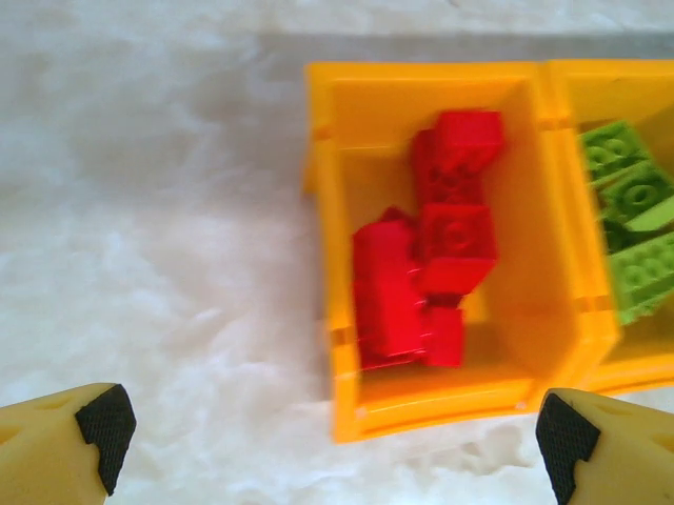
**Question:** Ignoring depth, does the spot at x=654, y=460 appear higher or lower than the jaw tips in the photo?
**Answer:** lower

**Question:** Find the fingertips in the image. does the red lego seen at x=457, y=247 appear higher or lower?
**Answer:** higher

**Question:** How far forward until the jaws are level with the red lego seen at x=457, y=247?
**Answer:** 110 millimetres

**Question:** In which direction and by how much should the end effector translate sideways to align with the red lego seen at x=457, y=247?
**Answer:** 59 millimetres right

